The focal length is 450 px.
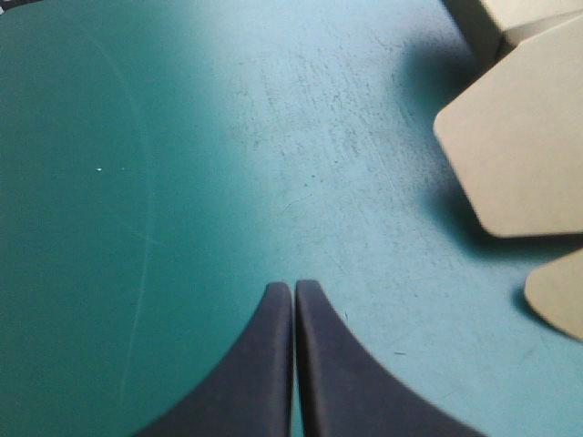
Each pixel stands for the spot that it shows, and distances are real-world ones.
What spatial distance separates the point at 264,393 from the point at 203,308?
358 mm

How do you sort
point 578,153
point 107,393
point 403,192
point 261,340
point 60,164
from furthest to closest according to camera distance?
1. point 60,164
2. point 403,192
3. point 107,393
4. point 578,153
5. point 261,340

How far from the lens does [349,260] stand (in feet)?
1.38

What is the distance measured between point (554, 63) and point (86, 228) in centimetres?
44.6

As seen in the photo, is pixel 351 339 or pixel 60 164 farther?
pixel 60 164

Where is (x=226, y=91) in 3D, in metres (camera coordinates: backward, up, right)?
(-0.551, 0.128, -0.075)

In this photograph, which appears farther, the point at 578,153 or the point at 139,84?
the point at 139,84

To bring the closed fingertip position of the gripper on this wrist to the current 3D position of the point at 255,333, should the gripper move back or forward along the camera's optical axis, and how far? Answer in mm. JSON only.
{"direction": "back", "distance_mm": 31}

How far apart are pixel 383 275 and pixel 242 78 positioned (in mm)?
300

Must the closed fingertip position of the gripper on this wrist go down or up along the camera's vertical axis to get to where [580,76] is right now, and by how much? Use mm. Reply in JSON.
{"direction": "up", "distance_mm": 116}

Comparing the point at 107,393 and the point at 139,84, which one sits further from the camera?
the point at 139,84

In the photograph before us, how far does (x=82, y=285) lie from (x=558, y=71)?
0.44 metres

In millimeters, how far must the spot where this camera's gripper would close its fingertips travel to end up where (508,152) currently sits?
303

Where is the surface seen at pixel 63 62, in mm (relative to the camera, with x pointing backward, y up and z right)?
(-610, 180, -301)

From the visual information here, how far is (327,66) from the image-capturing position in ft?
1.82

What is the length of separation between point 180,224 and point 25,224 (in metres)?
0.17

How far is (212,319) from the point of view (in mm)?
406

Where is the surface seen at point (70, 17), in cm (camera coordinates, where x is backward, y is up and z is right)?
(-65.8, 25.9, -31.4)

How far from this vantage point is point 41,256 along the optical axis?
0.46 m

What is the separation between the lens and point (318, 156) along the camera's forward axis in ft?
1.59

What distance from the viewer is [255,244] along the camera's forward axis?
440 millimetres

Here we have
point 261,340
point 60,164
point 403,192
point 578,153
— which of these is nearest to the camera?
point 261,340

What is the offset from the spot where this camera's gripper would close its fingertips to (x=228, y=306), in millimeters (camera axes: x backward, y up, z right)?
(-290, -69, -56)

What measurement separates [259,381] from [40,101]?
609 mm

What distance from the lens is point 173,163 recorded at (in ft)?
1.65

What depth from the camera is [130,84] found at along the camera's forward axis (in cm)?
57.5

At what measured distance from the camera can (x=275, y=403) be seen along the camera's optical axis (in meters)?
0.07
